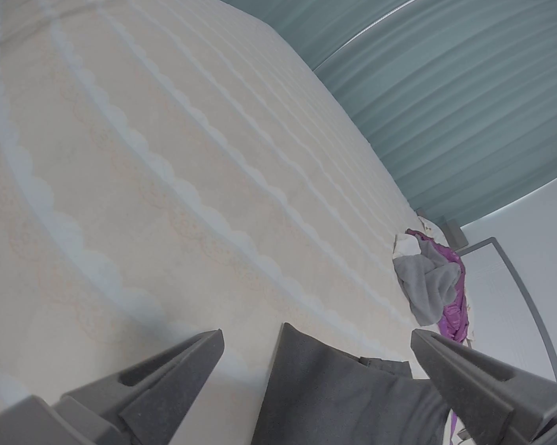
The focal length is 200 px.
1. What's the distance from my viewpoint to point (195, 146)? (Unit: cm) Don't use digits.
Seventeen centimetres.
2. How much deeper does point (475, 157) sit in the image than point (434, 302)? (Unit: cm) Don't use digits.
Seventy-one centimetres.
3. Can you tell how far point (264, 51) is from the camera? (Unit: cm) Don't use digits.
Fifty centimetres.
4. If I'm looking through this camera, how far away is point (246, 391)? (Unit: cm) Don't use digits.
Ten centimetres.
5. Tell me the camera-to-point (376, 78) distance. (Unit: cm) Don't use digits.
One hundred eight centimetres.
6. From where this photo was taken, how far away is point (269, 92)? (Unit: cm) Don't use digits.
Thirty-five centimetres.
